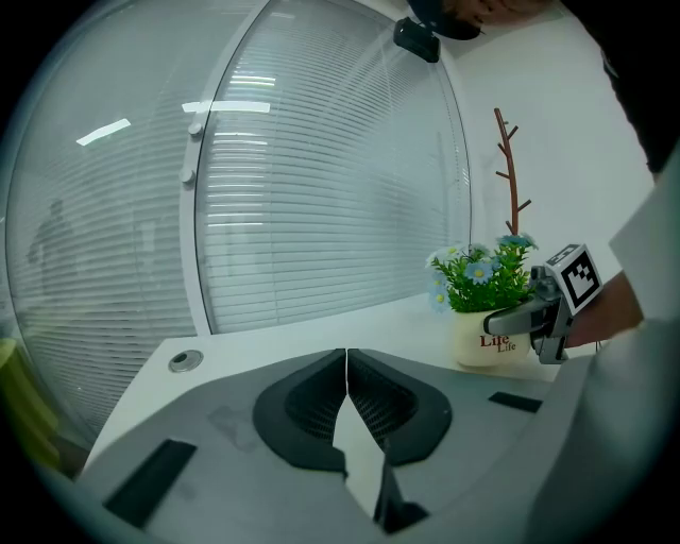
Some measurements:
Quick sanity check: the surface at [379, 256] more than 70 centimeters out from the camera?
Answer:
No.
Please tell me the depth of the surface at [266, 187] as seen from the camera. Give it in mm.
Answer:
Maybe 282 millimeters.
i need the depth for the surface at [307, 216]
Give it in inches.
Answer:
13.1 inches.
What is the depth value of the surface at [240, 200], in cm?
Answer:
Around 26.5 centimeters.
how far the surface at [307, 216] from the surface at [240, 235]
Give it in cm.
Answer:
Straight line: 14.3 centimeters.
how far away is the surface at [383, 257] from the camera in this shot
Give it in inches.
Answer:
About 17.7 inches.
